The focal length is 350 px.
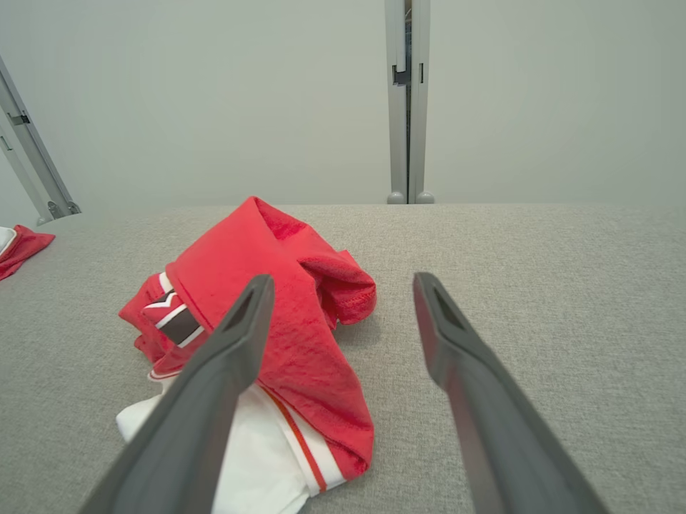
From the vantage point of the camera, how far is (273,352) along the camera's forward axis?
171 mm

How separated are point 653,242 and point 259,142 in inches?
29.02

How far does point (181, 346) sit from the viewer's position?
0.591ft

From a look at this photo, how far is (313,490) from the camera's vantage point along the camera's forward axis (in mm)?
178

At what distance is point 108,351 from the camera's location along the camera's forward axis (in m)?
0.276

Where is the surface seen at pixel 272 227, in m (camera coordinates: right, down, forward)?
(-0.049, -0.021, 0.245)

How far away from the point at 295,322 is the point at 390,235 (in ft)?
0.757

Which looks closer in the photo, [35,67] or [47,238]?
[47,238]

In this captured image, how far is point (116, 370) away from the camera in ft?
0.851

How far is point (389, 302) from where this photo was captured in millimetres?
291

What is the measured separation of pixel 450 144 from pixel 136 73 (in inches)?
28.71

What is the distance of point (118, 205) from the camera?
1.005 metres

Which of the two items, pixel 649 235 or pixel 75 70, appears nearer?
pixel 649 235

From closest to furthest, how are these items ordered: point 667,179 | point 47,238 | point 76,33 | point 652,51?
1. point 47,238
2. point 652,51
3. point 667,179
4. point 76,33

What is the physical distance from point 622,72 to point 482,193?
0.311m

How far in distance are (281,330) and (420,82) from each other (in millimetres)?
667

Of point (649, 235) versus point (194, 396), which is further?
point (649, 235)

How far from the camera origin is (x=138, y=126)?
85.5cm

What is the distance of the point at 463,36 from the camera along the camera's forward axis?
0.634 meters

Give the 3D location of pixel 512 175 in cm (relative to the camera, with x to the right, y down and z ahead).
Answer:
(35.7, -17.2, 74.8)

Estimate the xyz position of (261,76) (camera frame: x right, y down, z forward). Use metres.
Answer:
(-0.174, -0.386, 0.742)

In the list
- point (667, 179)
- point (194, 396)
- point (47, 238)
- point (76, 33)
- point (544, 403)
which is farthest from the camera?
point (76, 33)

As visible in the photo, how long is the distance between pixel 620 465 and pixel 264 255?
21.7cm
